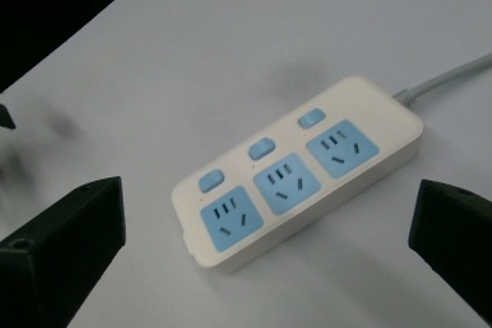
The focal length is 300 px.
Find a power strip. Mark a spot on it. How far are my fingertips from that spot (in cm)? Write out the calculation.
Where the fingertips would meet: at (259, 186), depth ≈ 11.2 cm
Power strip: at (343, 140), depth ≈ 19.0 cm
Ahead = object depth − fingertip depth = 19.0 − 11.2 = 7.8 cm
Right of the fingertips ≈ 6.1 cm
Down from the fingertips ≈ -2.4 cm
Distance = √(ahead² + right² + down²) = √(7.8² + 6.1² + (-2.4)²) = 10.2 cm
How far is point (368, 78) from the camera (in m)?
0.244
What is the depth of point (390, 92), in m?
0.231
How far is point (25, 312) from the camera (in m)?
0.059
